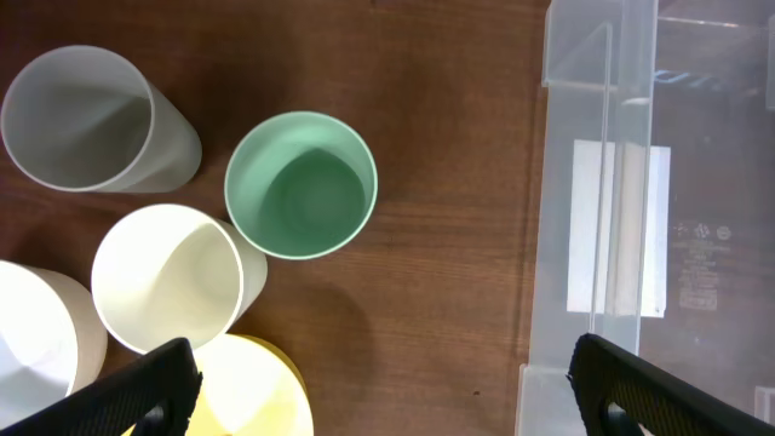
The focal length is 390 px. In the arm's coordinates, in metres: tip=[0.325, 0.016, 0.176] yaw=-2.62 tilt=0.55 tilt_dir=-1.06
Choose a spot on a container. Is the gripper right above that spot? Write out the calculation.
Container: at (655, 270)
Where the gripper would land: (383, 290)
Offset right in the picture ~ 0.199 m
Offset up in the picture ~ 0.015 m
Picture right, in the arm's axes = (cos(yaw), sin(yaw)) = (cos(-2.62), sin(-2.62)) = (-0.867, -0.498)
Picture up, in the arm's axes = (-sin(yaw), cos(yaw)) = (0.498, -0.867)
Move = offset right * picture right + offset up * picture up = 0.199 * (-0.867, -0.498) + 0.015 * (0.498, -0.867) = (-0.165, -0.112) m
Target = tip + move = (0.325, 0.016) + (-0.165, -0.112) = (0.160, -0.096) m
Distance to move = sqrt((-0.165)**2 + (-0.112)**2) = 0.199 m
Lined up (within 0.02 m)? 0.199 >= 0.02, so no
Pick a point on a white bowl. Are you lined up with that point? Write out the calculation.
White bowl: at (52, 331)
Where the gripper would land: (383, 290)
Offset right in the picture ~ -0.232 m
Offset up in the picture ~ -0.032 m
Picture right, in the arm's axes = (cos(yaw), sin(yaw)) = (cos(-2.62), sin(-2.62)) = (-0.867, -0.498)
Picture up, in the arm's axes = (-sin(yaw), cos(yaw)) = (0.498, -0.867)
Move = offset right * picture right + offset up * picture up = -0.232 * (-0.867, -0.498) + (-0.032) * (0.498, -0.867) = (0.185, 0.143) m
Target = tip + move = (0.325, 0.016) + (0.185, 0.143) = (0.510, 0.159) m
Distance to move = sqrt(0.185**2 + 0.143**2) = 0.234 m
Lined up (within 0.02 m)? 0.234 >= 0.02, so no
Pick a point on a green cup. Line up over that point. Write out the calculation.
Green cup: at (303, 168)
Where the gripper would land: (383, 290)
Offset right in the picture ~ -0.058 m
Offset up in the picture ~ 0.084 m
Picture right, in the arm's axes = (cos(yaw), sin(yaw)) = (cos(-2.62), sin(-2.62)) = (-0.867, -0.498)
Picture up, in the arm's axes = (-sin(yaw), cos(yaw)) = (0.498, -0.867)
Move = offset right * picture right + offset up * picture up = -0.058 * (-0.867, -0.498) + 0.084 * (0.498, -0.867) = (0.092, -0.044) m
Target = tip + move = (0.325, 0.016) + (0.092, -0.044) = (0.417, -0.028) m
Distance to move = sqrt(0.092**2 + (-0.044)**2) = 0.102 m
Lined up to begin with (within 0.02 m)? 0.102 >= 0.02, so no
